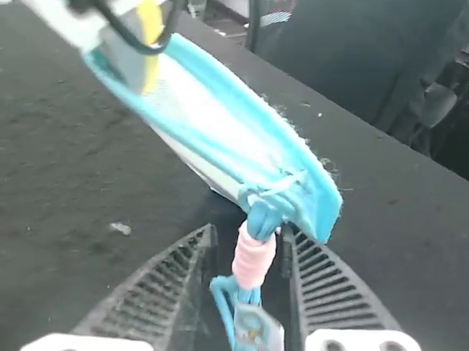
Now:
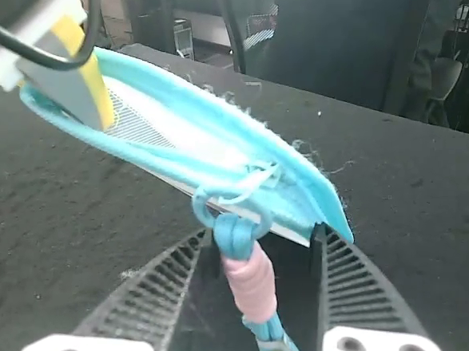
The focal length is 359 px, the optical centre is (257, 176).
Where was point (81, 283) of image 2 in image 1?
[72, 224]
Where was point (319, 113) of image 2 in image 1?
[319, 115]
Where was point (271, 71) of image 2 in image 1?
[280, 56]
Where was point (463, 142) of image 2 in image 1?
[440, 174]
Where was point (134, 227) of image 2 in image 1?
[129, 182]
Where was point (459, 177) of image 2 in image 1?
[429, 205]
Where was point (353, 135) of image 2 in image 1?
[346, 143]
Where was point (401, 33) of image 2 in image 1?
[411, 55]
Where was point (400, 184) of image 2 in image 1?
[377, 200]
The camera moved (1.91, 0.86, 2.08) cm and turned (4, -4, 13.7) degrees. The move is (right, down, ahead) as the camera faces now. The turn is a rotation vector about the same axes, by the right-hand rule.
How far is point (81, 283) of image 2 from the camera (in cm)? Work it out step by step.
Match in image 1: (72, 224)
Lens distortion: small
With the camera's turn undone = (72, 224) rotated by (-4, 4, -13.7) degrees = (119, 287)
Parallax in x = 119 - 81 = 38 px
Pixels from centre = 119 - 257 = -138 px
Depth = (focal length * move right - pixels from centre * move ahead) / parallax = (359 * 1.91 - (-138) * 2.08) / 38 = (685.69 - (-287.04)) / 38 = 972.73 / 38 = 25.6 cm
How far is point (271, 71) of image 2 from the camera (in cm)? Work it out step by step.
Match in image 1: (280, 56)
Lens distortion: small
With the camera's turn undone = (280, 56) rotated by (-4, 4, -13.7) degrees = (279, 78)
Parallax in x = 279 - 271 = 8 px, too small to triangulate
Depth by eye ~ 73.6 cm
